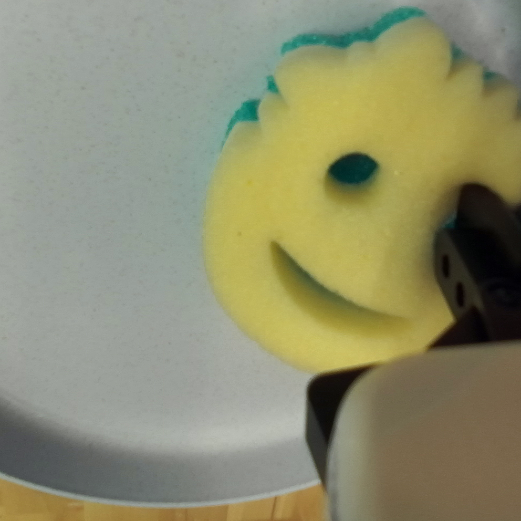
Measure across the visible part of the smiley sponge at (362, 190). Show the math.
True span ≈ 9.6 cm
Edges: (256, 340), (460, 53)
Span in pixels = √((460 - 256)² + (340 - 53)²) = 352 px
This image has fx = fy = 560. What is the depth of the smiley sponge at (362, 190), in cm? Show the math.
Distance = focal length × true span / span in pixels = 560 × 9.6 / 352 = 15.3 cm
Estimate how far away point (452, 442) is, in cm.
6.7
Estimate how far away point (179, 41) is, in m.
0.160
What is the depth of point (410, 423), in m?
0.069
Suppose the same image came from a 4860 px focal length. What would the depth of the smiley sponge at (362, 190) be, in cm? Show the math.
Distance = focal length × true span / span in pixels = 4860 × 9.6 / 352 = 132.5 cm
